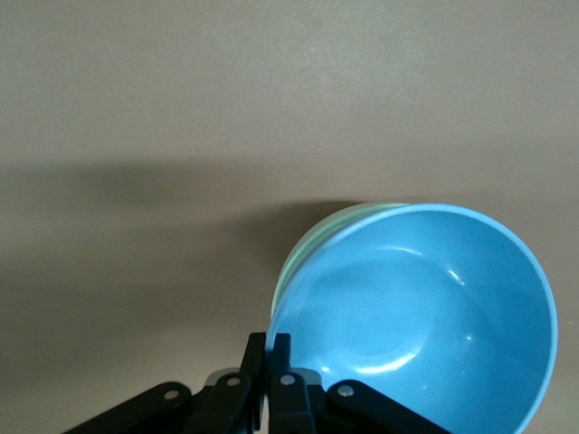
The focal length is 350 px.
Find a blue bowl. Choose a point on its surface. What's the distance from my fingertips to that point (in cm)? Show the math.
Where the fingertips would meet: at (270, 353), depth ≈ 16.4 cm
Blue bowl: at (425, 303), depth ≈ 17.5 cm
Forward = object depth - fingertip depth = 17.5 - 16.4 = 1.1 cm
Right of the fingertips ≈ 7.7 cm
Down from the fingertips ≈ -2.1 cm
Straight-line distance = √(forward² + right² + down²) = √(1.1² + 7.7² + (-2.1)²) = 8.1 cm
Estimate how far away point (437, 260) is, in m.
0.17
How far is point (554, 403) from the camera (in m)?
0.34
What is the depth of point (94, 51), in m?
0.20
